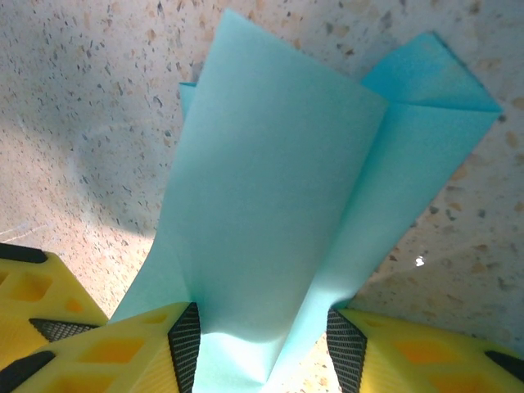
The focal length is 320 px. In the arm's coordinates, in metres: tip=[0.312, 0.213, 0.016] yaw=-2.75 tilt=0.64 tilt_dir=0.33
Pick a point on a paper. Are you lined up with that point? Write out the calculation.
Paper: pixel (279, 221)
Where the gripper would land if lowered straight down: (275, 311)
Offset right in the image ≈ 0.002 m
Offset up in the image ≈ 0.032 m
Image right, in the arm's axes = (cos(yaw), sin(yaw)) = (cos(-2.75), sin(-2.75)) = (-0.924, -0.382)
Image up, in the arm's axes = (-sin(yaw), cos(yaw)) = (0.382, -0.924)
Move = offset right * image right + offset up * image up = 0.002 * (-0.924, -0.382) + 0.032 * (0.382, -0.924) = (0.010, -0.030) m
Goal = tip + move = (0.312, 0.213) + (0.010, -0.030) = (0.322, 0.183) m
Length of the move = sqrt(0.010^2 + (-0.030)^2) = 0.032 m
Lined up (within 0.02 m)? 0.032 >= 0.02, so no
